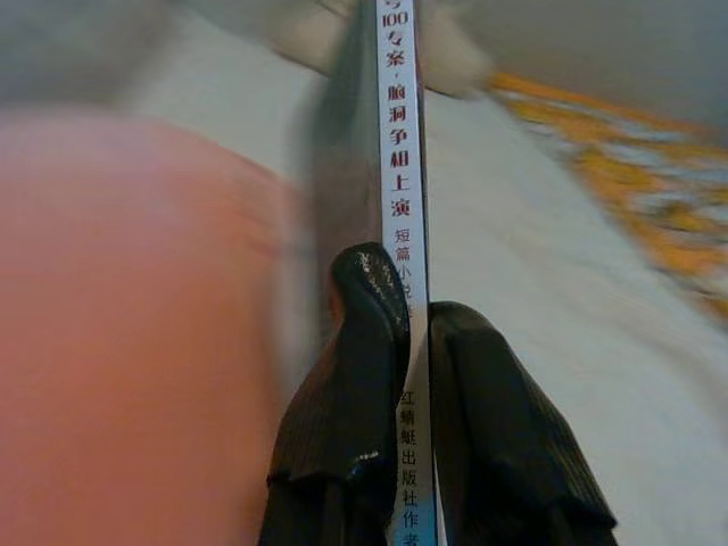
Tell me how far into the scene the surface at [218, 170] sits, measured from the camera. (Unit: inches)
Around 12.2 inches.

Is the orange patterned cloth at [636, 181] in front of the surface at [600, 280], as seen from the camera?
no

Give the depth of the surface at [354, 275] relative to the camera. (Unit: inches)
Estimated at 3.6 inches.

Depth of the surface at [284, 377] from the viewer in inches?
Close to 8.8 inches.

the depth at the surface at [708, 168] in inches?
The depth is 37.1 inches.

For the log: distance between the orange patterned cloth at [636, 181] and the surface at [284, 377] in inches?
They're about 32.5 inches apart.

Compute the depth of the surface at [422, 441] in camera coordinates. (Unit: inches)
The camera is 3.4 inches from the surface at [422, 441].

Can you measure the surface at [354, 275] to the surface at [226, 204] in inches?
About 8.4 inches, straight-line.

